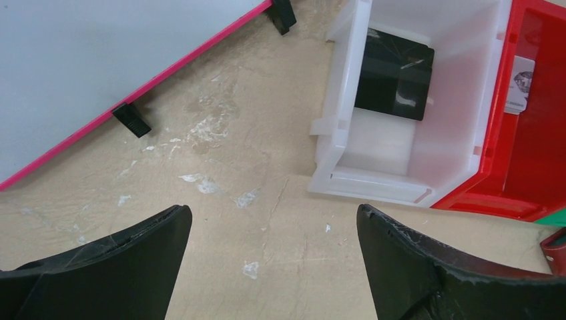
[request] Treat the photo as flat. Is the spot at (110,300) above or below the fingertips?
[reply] Below
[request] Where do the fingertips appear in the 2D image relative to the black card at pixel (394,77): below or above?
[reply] Below
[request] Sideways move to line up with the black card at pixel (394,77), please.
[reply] Right: 11.0 centimetres
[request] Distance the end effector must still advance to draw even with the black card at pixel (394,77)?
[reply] 16.2 centimetres
